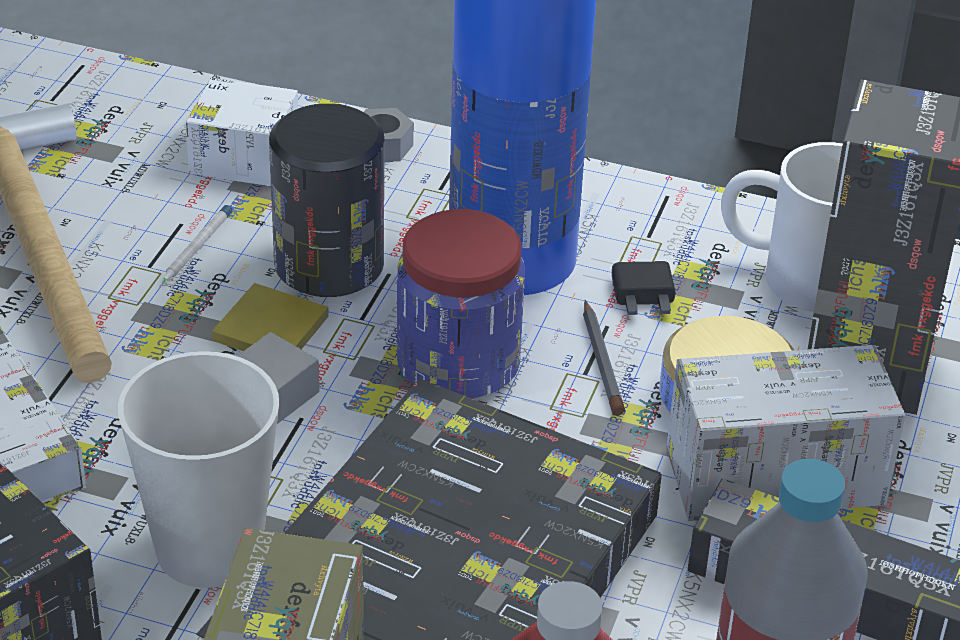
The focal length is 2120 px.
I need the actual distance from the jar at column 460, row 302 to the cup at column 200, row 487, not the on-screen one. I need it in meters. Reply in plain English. My estimate is 0.22 m.
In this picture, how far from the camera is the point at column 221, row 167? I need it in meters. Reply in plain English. Looks like 1.50 m.
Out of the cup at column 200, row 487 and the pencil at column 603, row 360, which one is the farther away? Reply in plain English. The pencil.
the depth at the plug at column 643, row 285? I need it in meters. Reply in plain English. Roughly 1.40 m.
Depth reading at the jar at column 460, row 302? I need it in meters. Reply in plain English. About 1.28 m from the camera.
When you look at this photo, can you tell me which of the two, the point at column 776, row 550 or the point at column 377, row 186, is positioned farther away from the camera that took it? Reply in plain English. The point at column 377, row 186 is further.
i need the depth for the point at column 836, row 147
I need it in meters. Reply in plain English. I'd say 1.41 m.
